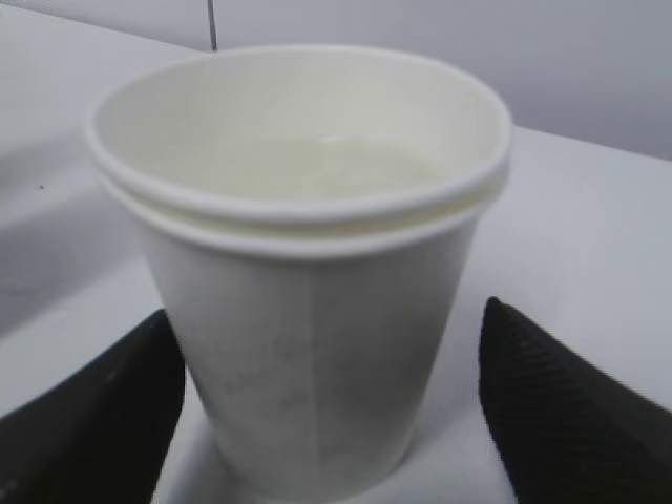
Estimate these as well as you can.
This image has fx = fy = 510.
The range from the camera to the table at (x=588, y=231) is 0.212 m.
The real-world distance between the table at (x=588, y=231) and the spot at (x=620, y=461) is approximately 0.160 m.
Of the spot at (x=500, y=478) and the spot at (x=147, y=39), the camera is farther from the spot at (x=147, y=39).
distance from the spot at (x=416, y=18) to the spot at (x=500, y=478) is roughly 0.305 m
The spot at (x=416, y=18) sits 0.351 m from the camera.
